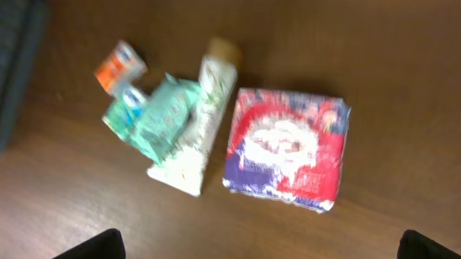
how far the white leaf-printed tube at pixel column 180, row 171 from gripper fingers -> 11.6 in.
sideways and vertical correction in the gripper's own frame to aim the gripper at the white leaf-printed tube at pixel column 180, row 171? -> 4.2 in left; 4.5 in down.
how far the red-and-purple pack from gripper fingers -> 8.5 in.
